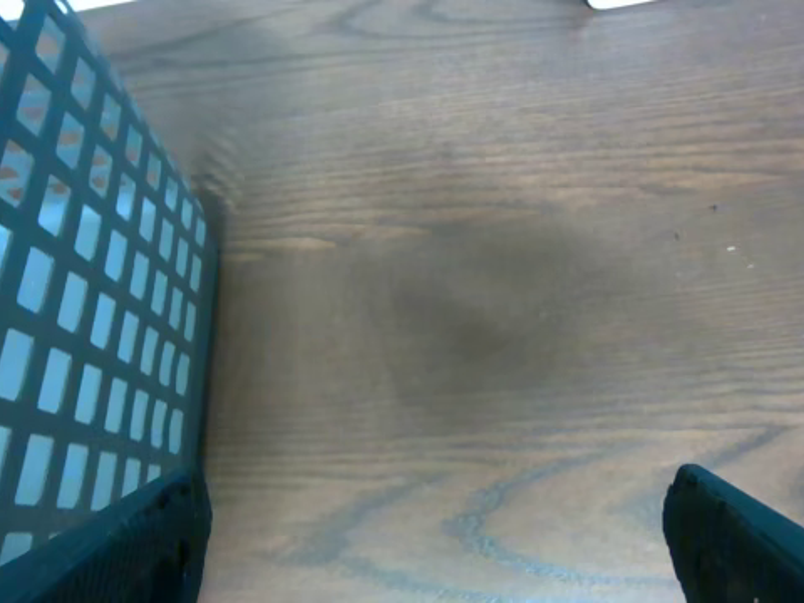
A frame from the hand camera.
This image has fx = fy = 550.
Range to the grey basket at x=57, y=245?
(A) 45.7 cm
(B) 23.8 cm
B
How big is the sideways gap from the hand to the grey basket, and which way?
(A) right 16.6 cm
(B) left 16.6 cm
B
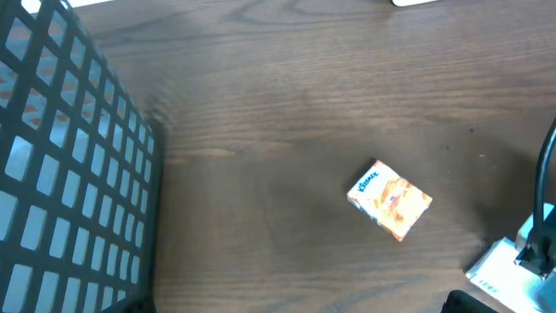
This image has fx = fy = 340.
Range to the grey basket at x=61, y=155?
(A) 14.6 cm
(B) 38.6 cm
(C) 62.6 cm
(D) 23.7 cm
D
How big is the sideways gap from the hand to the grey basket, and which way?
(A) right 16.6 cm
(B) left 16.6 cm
B
